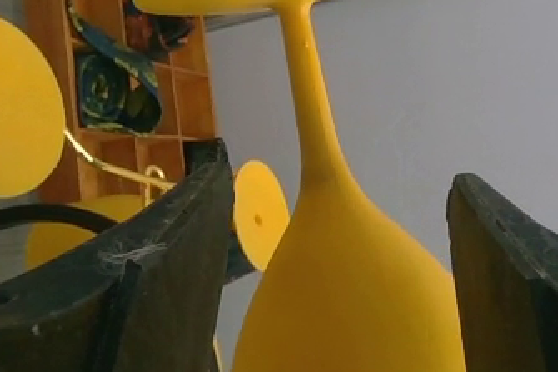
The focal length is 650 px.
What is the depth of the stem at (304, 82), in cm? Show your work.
True size ≈ 4.3 cm
Edges: (288, 7), (325, 180)
Size in the image = √((325 − 288)² + (180 − 7)²) = 177 px
Distance from the camera = focal length × true size / size in the image = 650 × 4.3 / 177 = 15.8 cm
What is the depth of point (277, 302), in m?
0.15
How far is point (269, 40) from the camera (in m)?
0.89
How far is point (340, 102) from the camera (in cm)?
84.7
